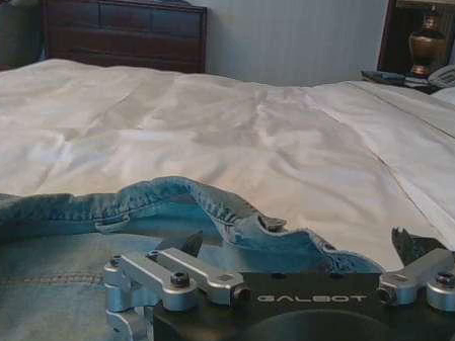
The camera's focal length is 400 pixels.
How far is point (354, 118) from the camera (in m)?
1.042
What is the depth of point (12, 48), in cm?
278.8
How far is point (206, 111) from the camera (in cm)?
109.6
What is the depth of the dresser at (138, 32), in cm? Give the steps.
True size ~ 114.6 cm
Opposite edges: (43, 25), (205, 38)
Size in pixels = sqrt((205 - 43)**2 + (38 - 25)**2) = 163 px
Depth = focal length * true size / size in pixels = 400 * 114.6 / 163 = 281.2 cm
